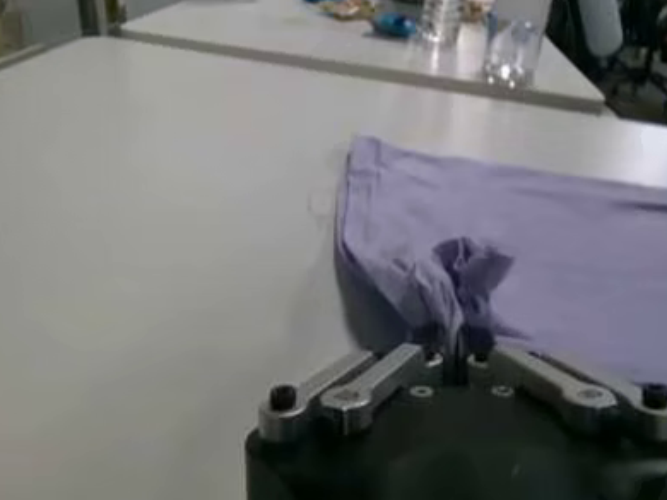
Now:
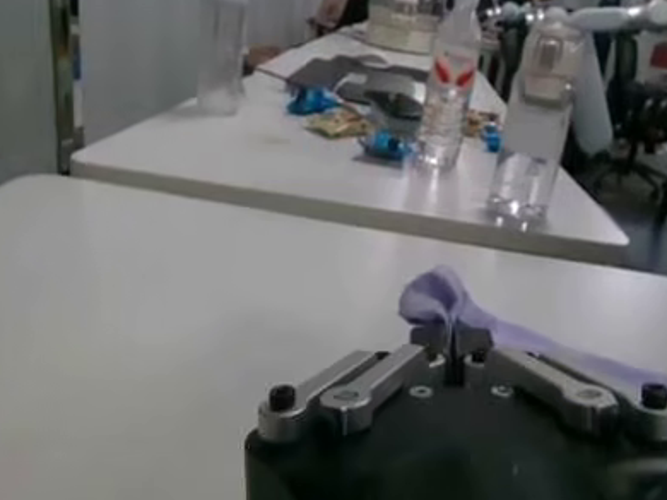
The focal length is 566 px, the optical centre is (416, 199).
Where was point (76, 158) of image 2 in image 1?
[122, 28]
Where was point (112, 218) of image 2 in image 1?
[162, 67]
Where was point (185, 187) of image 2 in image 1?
[218, 52]
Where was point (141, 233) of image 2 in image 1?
[188, 77]
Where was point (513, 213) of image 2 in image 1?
[504, 75]
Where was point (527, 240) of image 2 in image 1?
[515, 94]
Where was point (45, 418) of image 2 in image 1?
[141, 171]
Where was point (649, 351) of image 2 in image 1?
[600, 163]
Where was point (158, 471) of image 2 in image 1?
[223, 199]
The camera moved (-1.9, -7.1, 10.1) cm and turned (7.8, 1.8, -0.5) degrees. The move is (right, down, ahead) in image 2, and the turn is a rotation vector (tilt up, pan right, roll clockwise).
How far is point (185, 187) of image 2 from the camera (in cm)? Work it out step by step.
Match in image 1: (218, 52)
Lens distortion: small
Without the rotation = (218, 52) rotated by (-7.8, -1.8, 0.5) degrees = (204, 129)
Disparity in y = 129 - 187 = -58 px
Pixels from centre = 129 - 199 = -70 px
Depth = (focal length · move down - pixels from centre · move ahead) / disparity = (566 · (-7.1) - (-70) · 10.1) / (-58) = (-4018.6 - (-707)) / (-58) = -3311.6 / (-58) = 57.1 cm
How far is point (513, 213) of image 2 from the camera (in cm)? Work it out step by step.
Match in image 1: (504, 75)
Lens distortion: small
Without the rotation = (504, 75) rotated by (-7.8, -1.8, 0.5) degrees = (485, 155)
Disparity in y = 155 - 213 = -58 px
Pixels from centre = 155 - 199 = -44 px
Depth = (focal length · move down - pixels from centre · move ahead) / disparity = (566 · (-7.1) - (-44) · 10.1) / (-58) = (-4018.6 - (-444.4)) / (-58) = -3574.2 / (-58) = 61.6 cm
